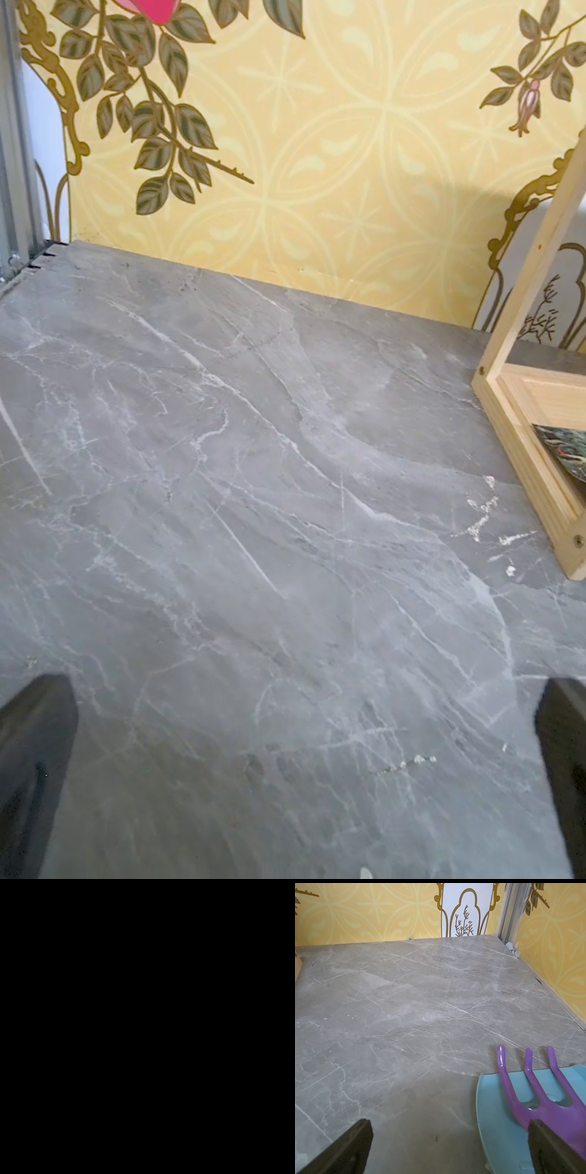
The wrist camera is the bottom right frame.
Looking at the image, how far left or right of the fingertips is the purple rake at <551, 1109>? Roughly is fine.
About 9 centimeters right.
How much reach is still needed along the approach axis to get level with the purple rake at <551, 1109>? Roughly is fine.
4 centimeters or so.
